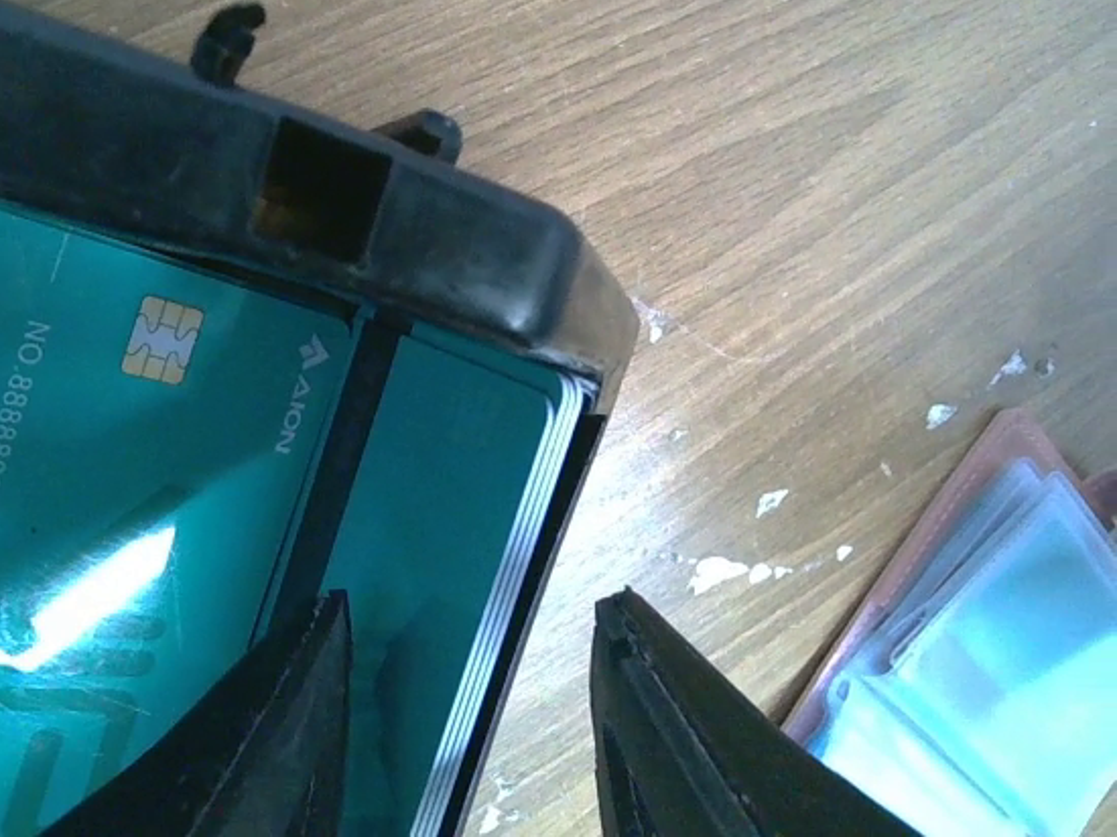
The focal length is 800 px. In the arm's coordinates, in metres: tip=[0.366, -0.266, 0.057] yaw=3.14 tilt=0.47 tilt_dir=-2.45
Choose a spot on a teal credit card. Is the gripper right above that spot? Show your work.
Teal credit card: at (76, 425)
Going straight down, the gripper lands at: (470, 643)
Offset right in the picture ≈ -0.043 m
Offset up in the picture ≈ 0.025 m
Picture right, in the arm's axes = (cos(yaw), sin(yaw)) = (cos(3.14), sin(3.14)) = (-1.000, 0.002)
Picture up, in the arm's axes = (-sin(yaw), cos(yaw)) = (-0.002, -1.000)
Move = offset right · picture right + offset up · picture up = -0.043 · (-1.000, 0.002) + 0.025 · (-0.002, -1.000) = (0.043, -0.025) m
Target = tip + move = (0.366, -0.266) + (0.043, -0.025) = (0.409, -0.291) m
Distance to move = √(0.043² + (-0.025)²) = 0.050 m
Lined up (within 0.02 m)? 0.050 ≥ 0.02, so no
